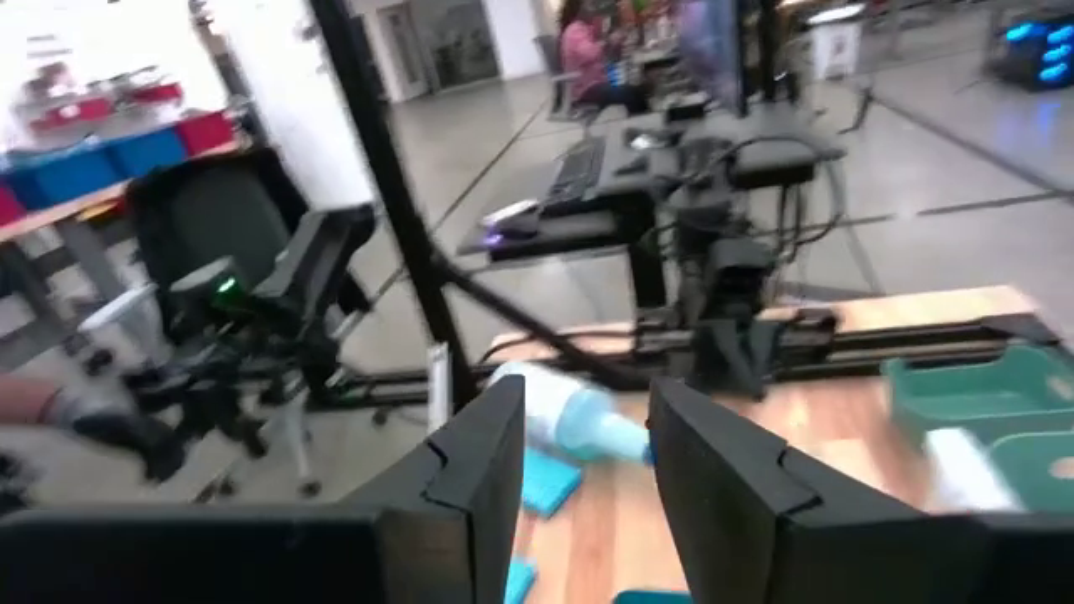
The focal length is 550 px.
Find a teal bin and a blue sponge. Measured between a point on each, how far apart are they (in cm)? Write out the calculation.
Teal bin: at (1004, 396), depth ≈ 58.4 cm
Blue sponge: at (549, 477), depth ≈ 62.7 cm
Difference in the image plane ≈ 50.1 cm
Depth difference = 62.7 - 58.4 = 4.3 cm
Straight-line distance = sqrt(difference in the image plane^2 + depth difference^2) = sqrt(50.1^2 + 4.3^2) = 50.3 cm
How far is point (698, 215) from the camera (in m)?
0.519
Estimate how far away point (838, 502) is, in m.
0.059
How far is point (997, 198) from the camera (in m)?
2.656
